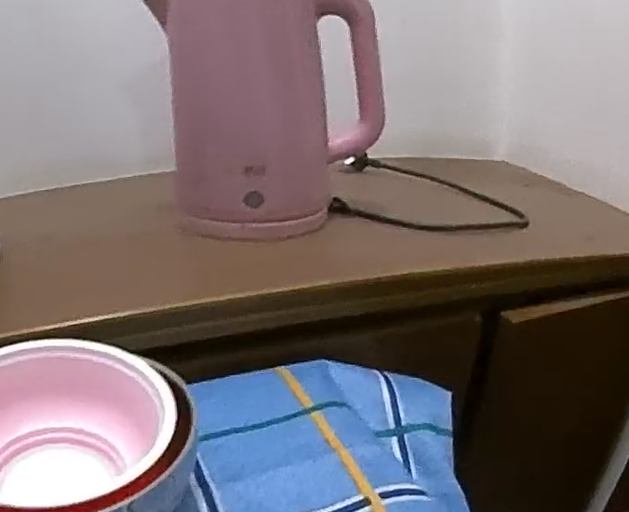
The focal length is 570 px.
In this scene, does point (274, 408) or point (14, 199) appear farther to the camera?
point (14, 199)

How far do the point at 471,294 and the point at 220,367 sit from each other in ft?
0.72

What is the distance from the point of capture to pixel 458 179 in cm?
75.6

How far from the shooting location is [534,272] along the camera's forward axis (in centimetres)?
49.5

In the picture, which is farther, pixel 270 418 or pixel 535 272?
pixel 535 272

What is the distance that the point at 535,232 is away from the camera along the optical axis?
1.884ft

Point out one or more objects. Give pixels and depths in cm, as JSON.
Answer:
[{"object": "pink plastic bowl", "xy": [50, 437], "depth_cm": 26.8}]

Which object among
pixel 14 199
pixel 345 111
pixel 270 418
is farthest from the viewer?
pixel 345 111

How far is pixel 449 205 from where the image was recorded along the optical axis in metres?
0.63

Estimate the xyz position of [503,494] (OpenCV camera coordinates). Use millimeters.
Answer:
(223, 242, 573)

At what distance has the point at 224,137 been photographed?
1.539 ft

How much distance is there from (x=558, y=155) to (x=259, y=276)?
62.7 centimetres

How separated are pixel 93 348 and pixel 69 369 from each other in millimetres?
18

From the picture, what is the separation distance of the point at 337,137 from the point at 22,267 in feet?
0.99

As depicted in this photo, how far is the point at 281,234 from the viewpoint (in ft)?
1.61

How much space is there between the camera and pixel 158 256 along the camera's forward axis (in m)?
0.45

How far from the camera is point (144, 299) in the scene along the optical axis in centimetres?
37.3

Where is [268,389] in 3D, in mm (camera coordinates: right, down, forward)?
(-29, 85, 358)
